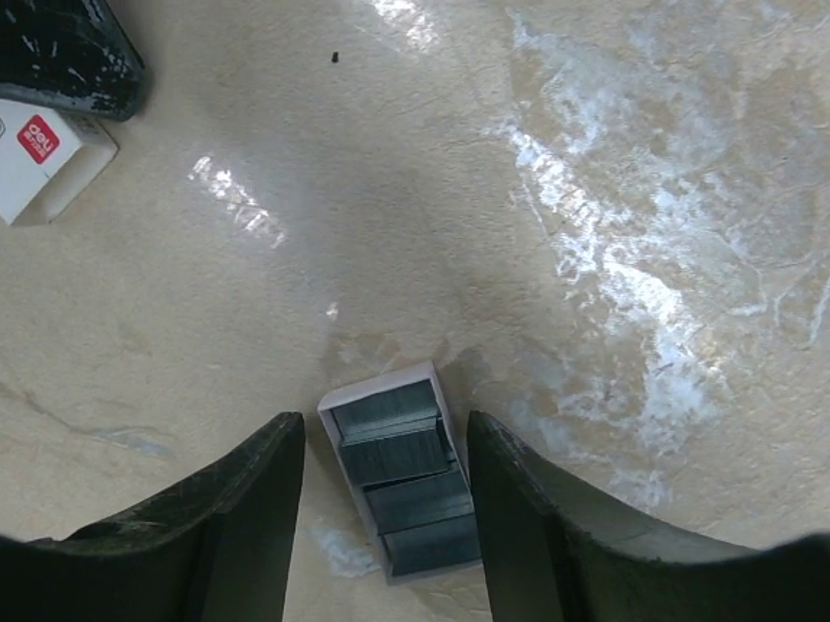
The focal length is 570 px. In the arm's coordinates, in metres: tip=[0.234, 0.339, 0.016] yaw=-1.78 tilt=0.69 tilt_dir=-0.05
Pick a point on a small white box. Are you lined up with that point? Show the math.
Small white box: pixel (32, 158)
Spot straight below the gripper: (384, 425)
Gap right in the picture ≈ -0.082 m
Gap up in the picture ≈ 0.067 m
Picture right, in the arm's axes = (cos(yaw), sin(yaw)) = (cos(-1.78), sin(-1.78)) = (-0.208, -0.978)
Picture up, in the arm's axes = (-sin(yaw), cos(yaw)) = (0.978, -0.208)
Move = gap right * picture right + gap up * picture up = -0.082 * (-0.208, -0.978) + 0.067 * (0.978, -0.208) = (0.083, 0.066) m
New position = tip + move = (0.234, 0.339) + (0.083, 0.066) = (0.317, 0.405) m
Distance to move = sqrt(0.083^2 + 0.066^2) = 0.106 m
Lined up (within 0.02 m)? 0.106 >= 0.02, so no
